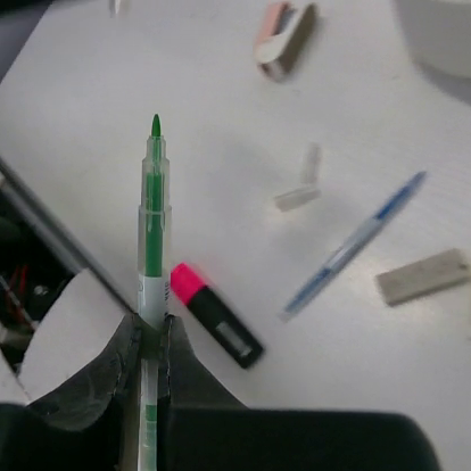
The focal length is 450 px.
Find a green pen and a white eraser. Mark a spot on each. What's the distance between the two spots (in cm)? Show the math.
Green pen: pixel (155, 211), depth ≈ 13.3 cm
White eraser: pixel (446, 270), depth ≈ 28.6 cm
Gap in the image plane ≈ 18.3 cm
Depth gap = 28.6 - 13.3 = 15.3 cm
Total distance = sqrt(gap in the image plane^2 + depth gap^2) = sqrt(18.3^2 + 15.3^2) = 23.9 cm
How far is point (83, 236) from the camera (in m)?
0.48
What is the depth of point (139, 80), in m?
0.49
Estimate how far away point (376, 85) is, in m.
0.35
